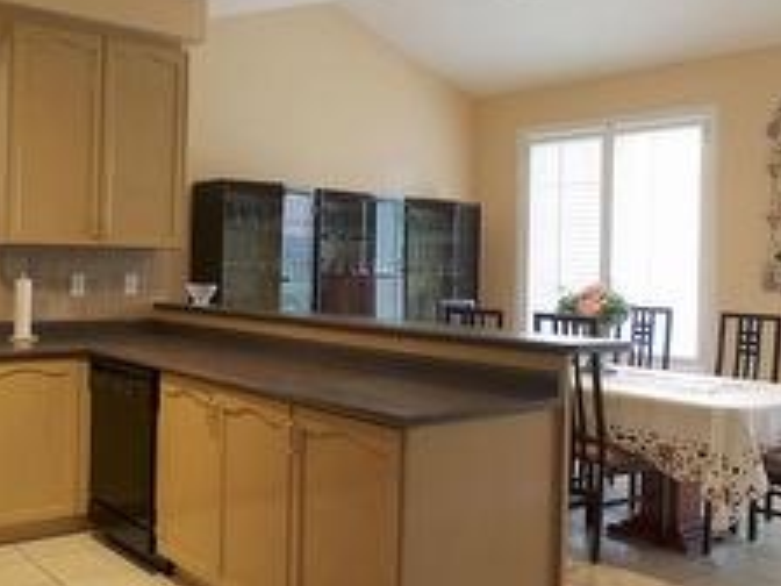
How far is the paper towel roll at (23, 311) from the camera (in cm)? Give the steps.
Endpoints: (23, 273), (22, 341)
Physical span ≈ 33.9 cm
Apparent span = sqrt((23 - 22)^2 + (341 - 273)^2) = 68 px
Focal length ≈ 910 px
Depth = focal length * physical span / apparent span = 910 * 33.9 / 68 = 453.7 cm
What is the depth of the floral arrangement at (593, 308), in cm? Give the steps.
Endpoints: (560, 297), (626, 320)
Physical span ≈ 35.0 cm
Apparent span = sqrt((626 - 560)^2 + (320 - 297)^2) = 70 px
Depth = focal length * physical span / apparent span = 910 * 35.0 / 70 = 455.0 cm
